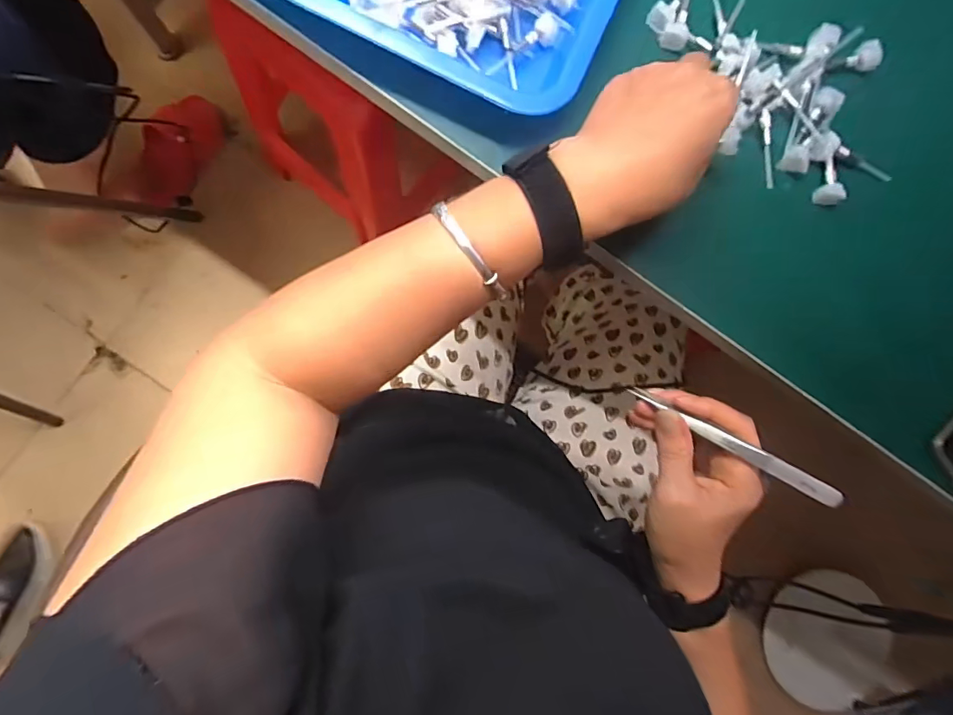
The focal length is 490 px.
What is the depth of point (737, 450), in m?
0.30
